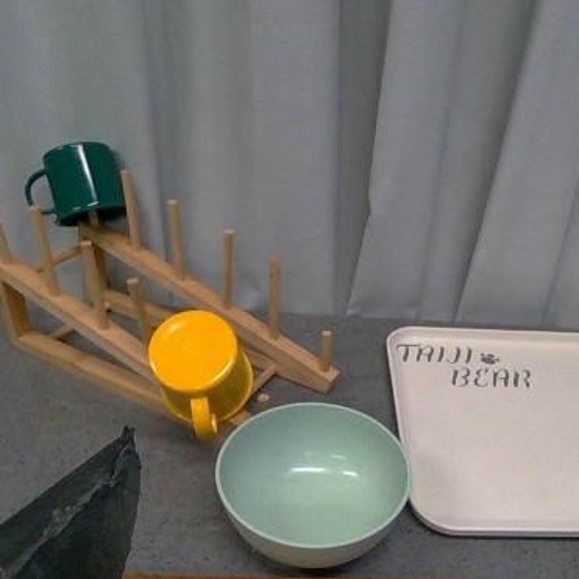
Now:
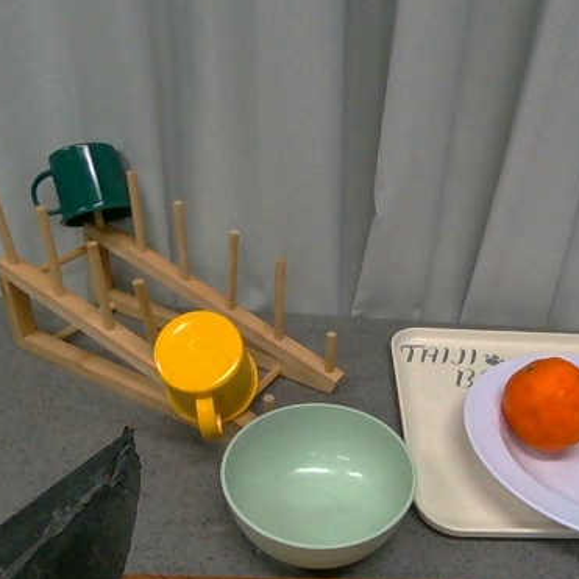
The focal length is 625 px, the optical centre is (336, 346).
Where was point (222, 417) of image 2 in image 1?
[217, 416]
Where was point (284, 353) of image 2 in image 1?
[280, 352]
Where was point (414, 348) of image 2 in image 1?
[409, 347]
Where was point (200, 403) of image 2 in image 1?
[195, 402]
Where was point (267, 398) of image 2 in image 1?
[262, 398]
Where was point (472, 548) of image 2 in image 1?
[467, 547]
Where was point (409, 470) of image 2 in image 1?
[404, 469]
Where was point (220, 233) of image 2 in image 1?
[215, 232]
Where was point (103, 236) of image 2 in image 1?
[98, 236]
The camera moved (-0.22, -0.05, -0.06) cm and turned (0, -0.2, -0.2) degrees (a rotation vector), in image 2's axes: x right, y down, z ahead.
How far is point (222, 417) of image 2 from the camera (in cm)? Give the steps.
Same point in image 1: (217, 416)
Lens distortion: small
Without the rotation = (217, 416) rotated by (0, 0.2, 0.2) degrees = (219, 416)
Parallax in x = 219 − 222 = -3 px, too small to triangulate
Depth ≈ 49.9 cm
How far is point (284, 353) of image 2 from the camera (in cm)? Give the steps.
Same point in image 1: (280, 352)
Lens distortion: small
Without the rotation = (280, 352) rotated by (0, 0.2, 0.2) degrees = (282, 352)
Parallax in x = 282 − 284 = -2 px, too small to triangulate
Depth ≈ 60.9 cm
